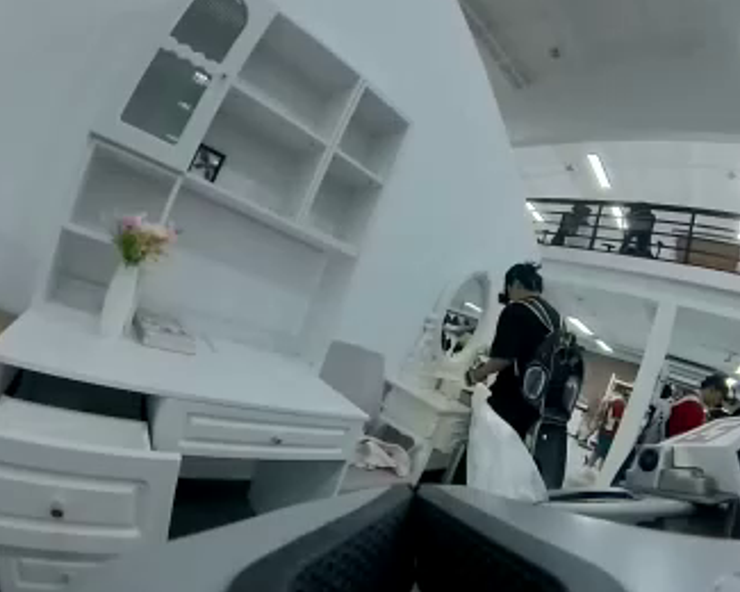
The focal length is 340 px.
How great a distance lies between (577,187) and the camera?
203.28 inches

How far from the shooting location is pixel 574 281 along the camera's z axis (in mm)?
4427

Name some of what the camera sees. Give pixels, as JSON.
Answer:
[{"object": "drawer", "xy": [62, 456]}]

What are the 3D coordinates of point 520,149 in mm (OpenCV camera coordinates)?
(2534, -2598, 5379)

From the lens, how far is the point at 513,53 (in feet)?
15.592

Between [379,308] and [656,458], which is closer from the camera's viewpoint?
[656,458]

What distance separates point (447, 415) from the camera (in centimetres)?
172.5

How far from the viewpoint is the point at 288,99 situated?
1.384 m

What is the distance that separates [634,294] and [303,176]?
4.440 m

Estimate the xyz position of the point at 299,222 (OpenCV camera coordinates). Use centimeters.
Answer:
(-26.4, -27.6, 127.4)

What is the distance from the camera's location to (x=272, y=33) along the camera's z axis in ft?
3.806

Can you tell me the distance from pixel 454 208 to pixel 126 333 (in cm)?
183.6

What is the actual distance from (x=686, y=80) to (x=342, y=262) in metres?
5.749

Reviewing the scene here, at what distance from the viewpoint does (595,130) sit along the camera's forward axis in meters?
4.349

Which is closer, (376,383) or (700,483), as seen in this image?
(700,483)

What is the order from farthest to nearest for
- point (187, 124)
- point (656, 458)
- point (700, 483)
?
point (187, 124) → point (656, 458) → point (700, 483)

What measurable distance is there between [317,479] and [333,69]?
1641 mm

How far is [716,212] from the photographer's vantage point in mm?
3297
